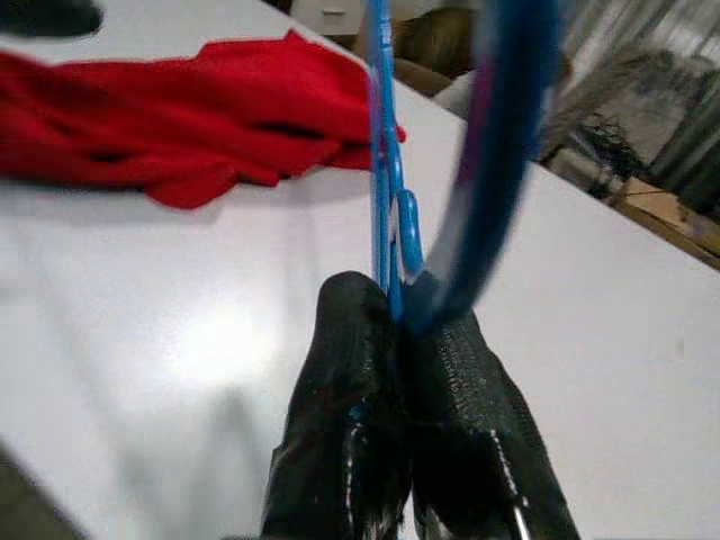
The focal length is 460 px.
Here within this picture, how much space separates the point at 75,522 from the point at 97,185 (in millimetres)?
206

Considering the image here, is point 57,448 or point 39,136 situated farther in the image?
point 39,136

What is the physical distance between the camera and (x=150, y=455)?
0.191 metres

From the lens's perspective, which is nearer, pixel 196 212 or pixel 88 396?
pixel 88 396

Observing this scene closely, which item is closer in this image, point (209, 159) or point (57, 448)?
point (57, 448)

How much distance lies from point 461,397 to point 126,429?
183 millimetres

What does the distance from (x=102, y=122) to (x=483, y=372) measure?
31.0cm

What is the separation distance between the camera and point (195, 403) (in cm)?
21.3

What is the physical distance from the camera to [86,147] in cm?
28.1

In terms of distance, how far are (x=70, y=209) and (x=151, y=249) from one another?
5.4 cm

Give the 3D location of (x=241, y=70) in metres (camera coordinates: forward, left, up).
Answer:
(0.331, 0.084, 0.141)

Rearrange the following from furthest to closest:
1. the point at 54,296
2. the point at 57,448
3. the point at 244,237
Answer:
the point at 244,237 → the point at 54,296 → the point at 57,448

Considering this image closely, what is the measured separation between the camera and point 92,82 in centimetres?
28.1

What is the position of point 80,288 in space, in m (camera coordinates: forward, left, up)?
(0.237, 0.144, -0.012)

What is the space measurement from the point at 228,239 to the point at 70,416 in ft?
0.466

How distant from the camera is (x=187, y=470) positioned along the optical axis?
19.2cm

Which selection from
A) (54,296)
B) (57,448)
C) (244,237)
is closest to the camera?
(57,448)

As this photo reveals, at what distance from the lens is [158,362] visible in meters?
0.222

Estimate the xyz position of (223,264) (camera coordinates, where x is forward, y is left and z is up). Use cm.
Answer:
(28.4, 8.3, 0.0)

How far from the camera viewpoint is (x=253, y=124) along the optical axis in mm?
347

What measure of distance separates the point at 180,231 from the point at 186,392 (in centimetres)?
11.7

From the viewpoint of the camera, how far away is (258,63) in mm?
355

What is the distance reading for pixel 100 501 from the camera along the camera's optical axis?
6.85 inches
